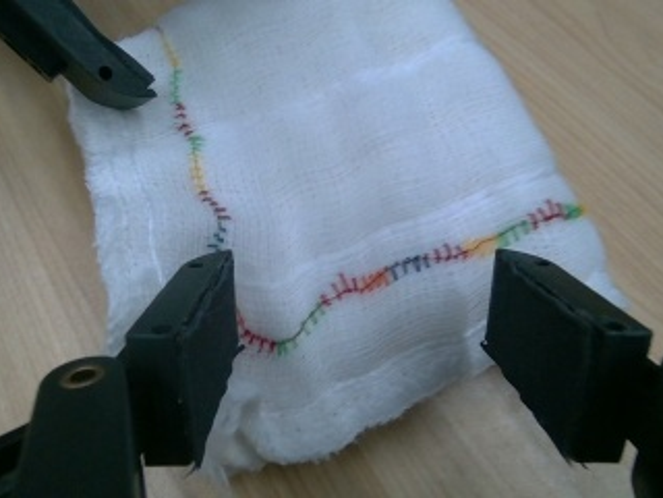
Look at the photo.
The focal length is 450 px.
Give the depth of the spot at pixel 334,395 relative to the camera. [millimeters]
109
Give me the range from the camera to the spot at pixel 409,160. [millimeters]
118
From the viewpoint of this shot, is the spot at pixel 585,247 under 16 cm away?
yes
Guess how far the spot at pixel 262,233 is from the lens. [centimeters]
11.4
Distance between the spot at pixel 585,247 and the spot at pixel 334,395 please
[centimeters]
6.7
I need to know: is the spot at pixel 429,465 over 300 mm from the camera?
no
